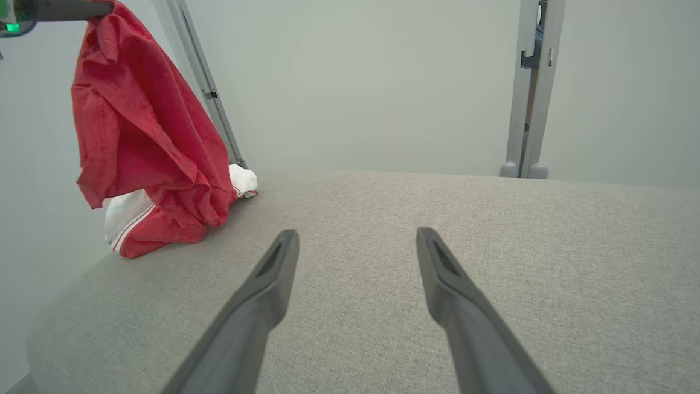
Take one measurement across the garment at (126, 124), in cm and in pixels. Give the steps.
Actual size ≈ 26.2 cm
Endpoints: (80, 50), (198, 241)
Size in pixels = √((198 − 80)² + (241 − 50)²) = 225 px
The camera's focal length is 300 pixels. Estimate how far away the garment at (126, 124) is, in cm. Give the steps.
Depth = focal length × actual size ÷ size in pixels = 300 × 26.2 ÷ 225 = 34.9 cm
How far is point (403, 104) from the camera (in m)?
0.824
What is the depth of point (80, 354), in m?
0.331
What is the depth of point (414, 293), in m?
0.287
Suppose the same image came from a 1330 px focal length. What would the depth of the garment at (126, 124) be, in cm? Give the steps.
Depth = focal length × actual size ÷ size in pixels = 1330 × 26.2 ÷ 225 = 154.9 cm
